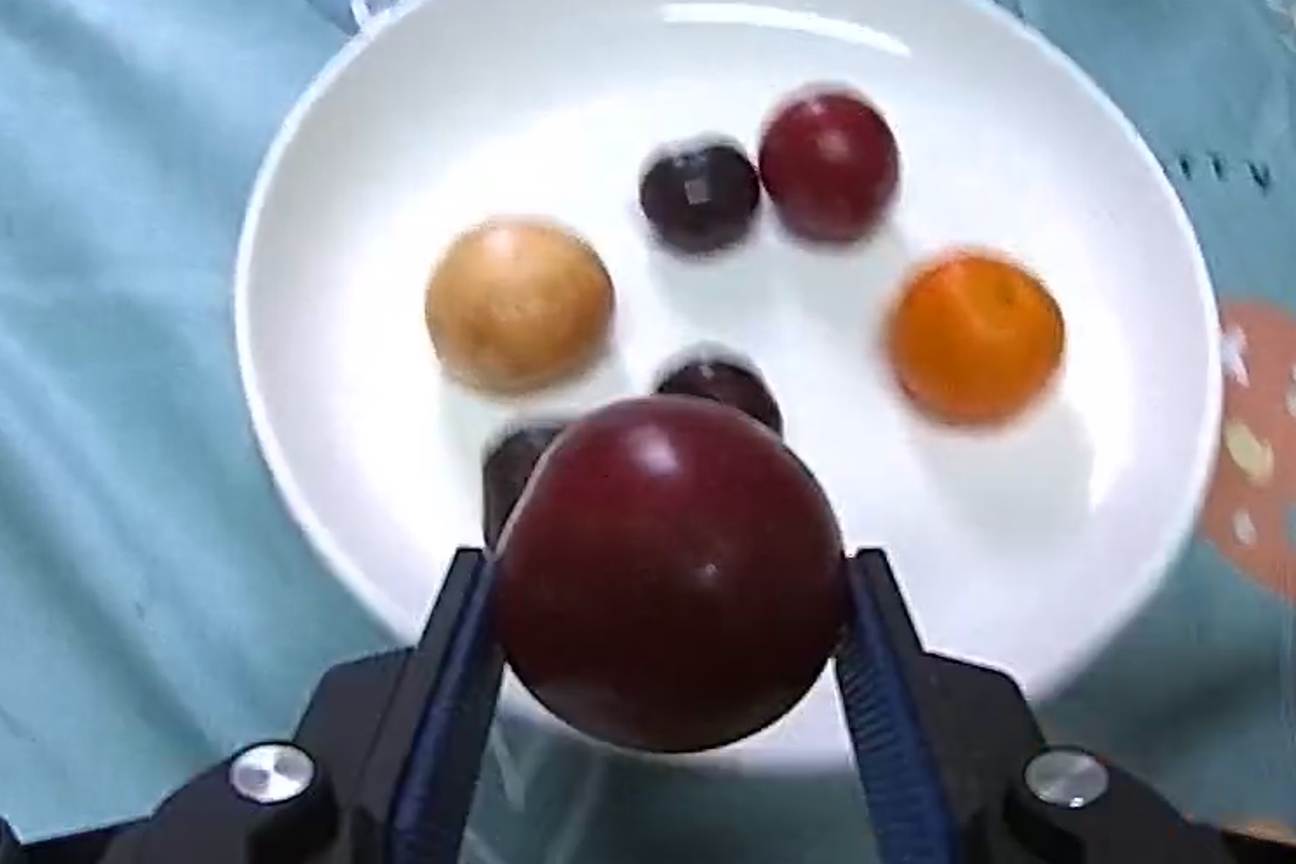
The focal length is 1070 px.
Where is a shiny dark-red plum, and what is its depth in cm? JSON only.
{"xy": [668, 575], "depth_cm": 10.3}
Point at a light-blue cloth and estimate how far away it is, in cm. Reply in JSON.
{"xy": [2, 277], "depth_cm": 27.6}
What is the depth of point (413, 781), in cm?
8.1
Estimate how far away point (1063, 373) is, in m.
0.279
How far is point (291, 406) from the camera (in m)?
0.234
